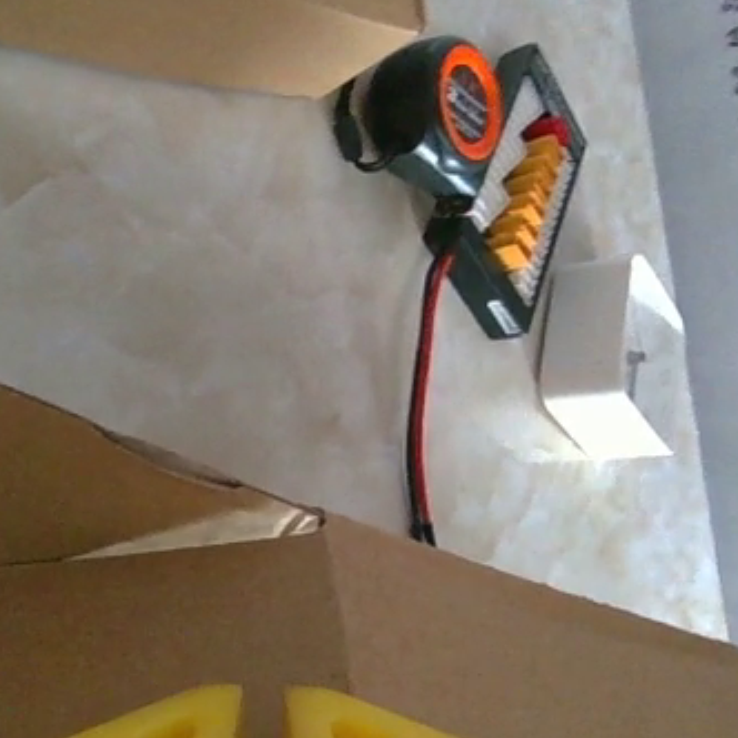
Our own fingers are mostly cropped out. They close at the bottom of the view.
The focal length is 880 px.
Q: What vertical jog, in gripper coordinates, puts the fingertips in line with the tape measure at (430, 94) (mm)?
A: In the tool frame, the vertical correction needed to align with the tape measure at (430, 94) is 35 millimetres up.
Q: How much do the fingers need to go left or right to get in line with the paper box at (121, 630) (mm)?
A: The horizontal offset in the image from the tool tip to the paper box at (121, 630) is 17 millimetres to the left.
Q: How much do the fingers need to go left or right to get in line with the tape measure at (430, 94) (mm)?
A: The horizontal offset in the image from the tool tip to the tape measure at (430, 94) is 61 millimetres to the right.
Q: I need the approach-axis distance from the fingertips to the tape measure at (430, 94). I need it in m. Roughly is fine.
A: In the pointing direction, the distance still to close between the jaws and the tape measure at (430, 94) is 0.28 metres.
